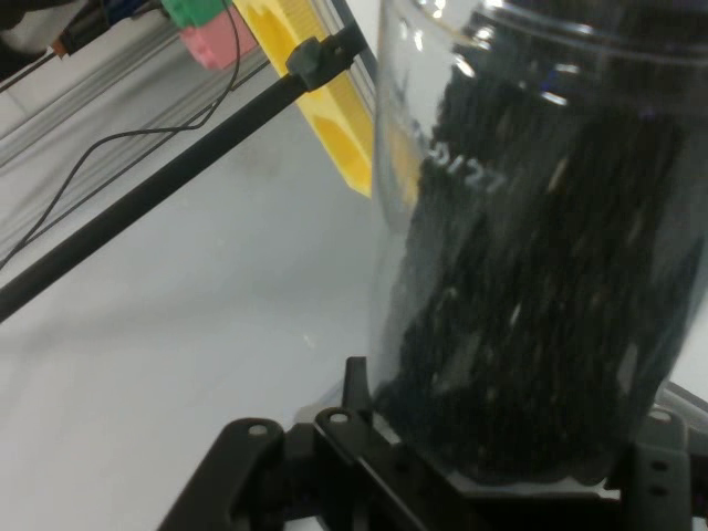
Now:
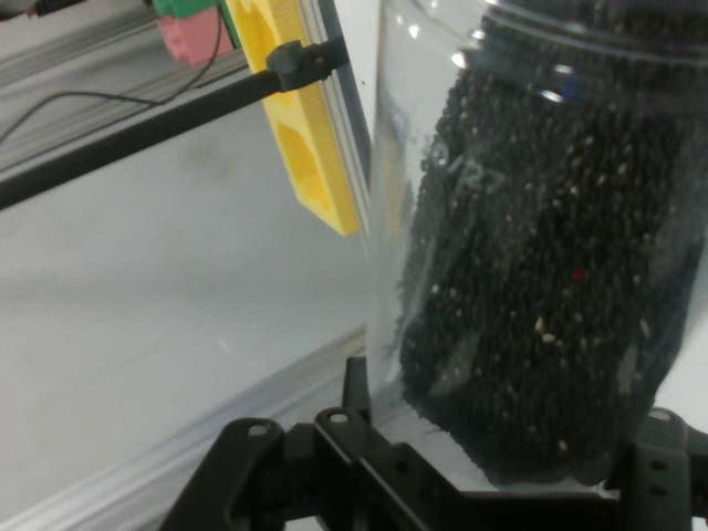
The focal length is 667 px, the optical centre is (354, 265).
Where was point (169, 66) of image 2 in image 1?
[202, 75]
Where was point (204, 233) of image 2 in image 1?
[266, 235]
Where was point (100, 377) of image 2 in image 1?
[199, 392]
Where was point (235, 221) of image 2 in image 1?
[292, 217]
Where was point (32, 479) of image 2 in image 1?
[157, 499]
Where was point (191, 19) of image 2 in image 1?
[211, 24]
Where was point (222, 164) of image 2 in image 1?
[269, 162]
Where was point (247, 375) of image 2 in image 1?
[334, 366]
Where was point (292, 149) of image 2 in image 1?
[332, 139]
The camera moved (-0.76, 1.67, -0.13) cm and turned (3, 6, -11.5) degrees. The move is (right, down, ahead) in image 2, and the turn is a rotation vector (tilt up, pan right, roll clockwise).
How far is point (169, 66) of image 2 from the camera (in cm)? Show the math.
In image 1: (202, 75)
Lens distortion: small
Without the rotation = (202, 75) rotated by (-3, -6, 11.5) degrees = (168, 74)
Parallax in y = 74 − 66 = 8 px, too small to triangulate
Depth ≈ 151.9 cm
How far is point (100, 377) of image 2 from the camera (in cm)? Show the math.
In image 1: (199, 392)
Lens distortion: small
Without the rotation = (199, 392) rotated by (-3, -6, 11.5) degrees = (95, 391)
Parallax in y = 391 − 377 = 14 px
Pixels from centre = 391 − 265 = 126 px
Depth = (focal length × move down − pixels from centre × move ahead) / parallax = (667 × 1.67 − 126 × (-0.13)) / 14 = (1113.89 − (-16.38)) / 14 = 1130.27 / 14 = 80.7 cm
